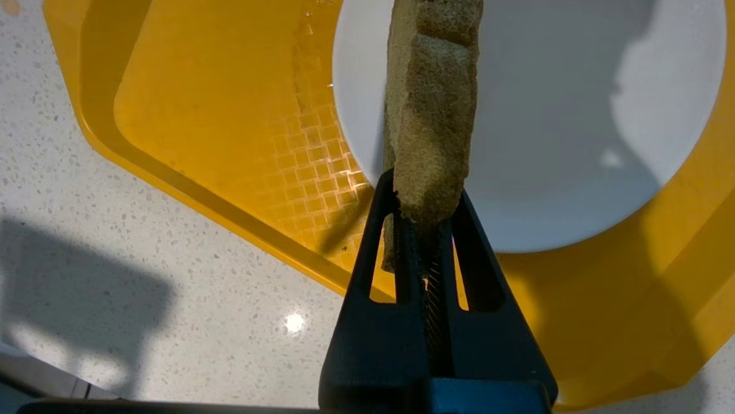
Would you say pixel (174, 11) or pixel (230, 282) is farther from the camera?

Pixel (230, 282), it's more distant.

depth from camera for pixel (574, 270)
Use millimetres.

Its depth is about 261 millimetres.

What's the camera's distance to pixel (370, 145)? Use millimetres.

Looks like 238 millimetres.

